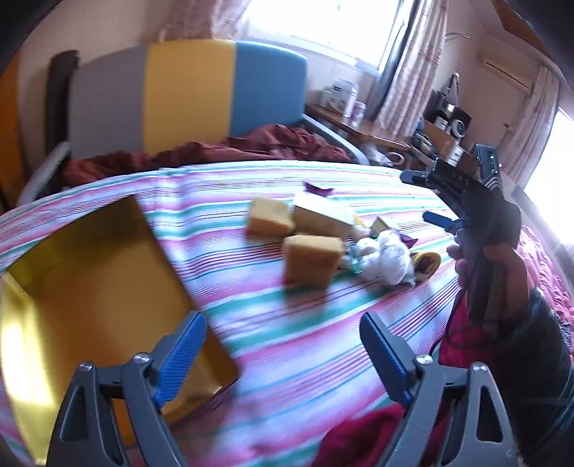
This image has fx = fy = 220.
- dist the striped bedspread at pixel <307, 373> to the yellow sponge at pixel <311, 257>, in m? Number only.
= 0.126
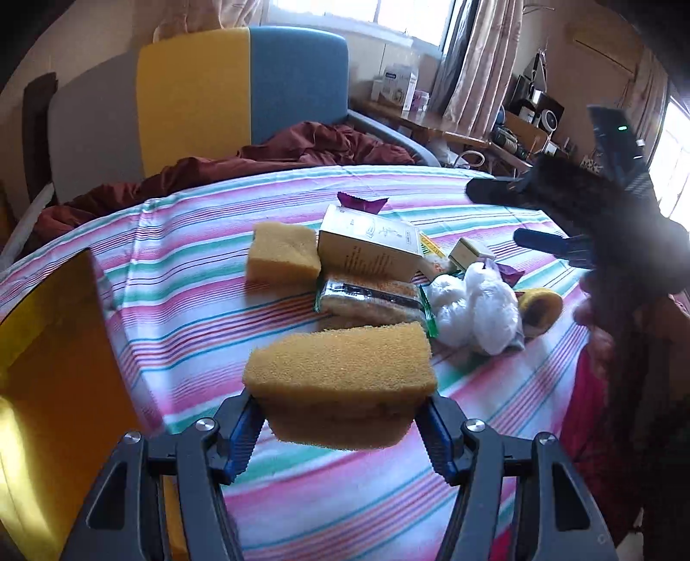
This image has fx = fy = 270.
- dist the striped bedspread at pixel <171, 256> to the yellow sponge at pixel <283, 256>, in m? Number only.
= 0.139
